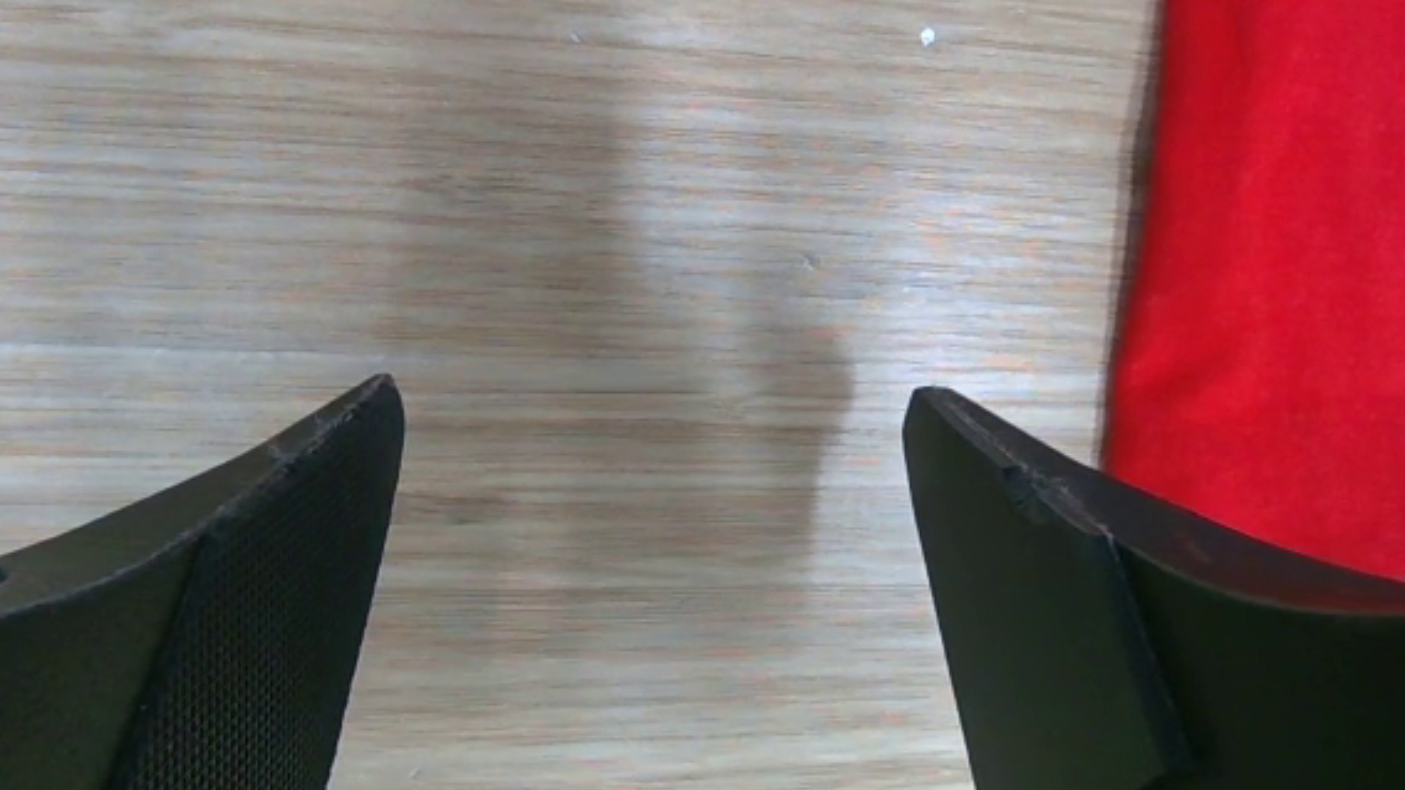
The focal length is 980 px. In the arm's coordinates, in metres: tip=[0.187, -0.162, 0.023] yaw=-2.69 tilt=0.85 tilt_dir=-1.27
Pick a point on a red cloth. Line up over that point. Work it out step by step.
Red cloth: pixel (1294, 352)
Where the gripper would land: (648, 400)
Gap right in the picture ≈ 0.120 m
Gap up in the picture ≈ 0.006 m
Picture right, in the arm's axes = (cos(yaw), sin(yaw)) = (cos(-2.69), sin(-2.69)) = (-0.900, -0.436)
Picture up, in the arm's axes = (-sin(yaw), cos(yaw)) = (0.436, -0.900)
Move = gap right × picture right + gap up × picture up = 0.120 × (-0.900, -0.436) + 0.006 × (0.436, -0.900) = (-0.105, -0.058) m
Goal = tip + move = (0.187, -0.162) + (-0.105, -0.058) = (0.082, -0.220) m
Distance to move = √((-0.105)² + (-0.058)²) = 0.120 m
Already lined up (within 0.02 m)? 0.120 ≥ 0.02, so no
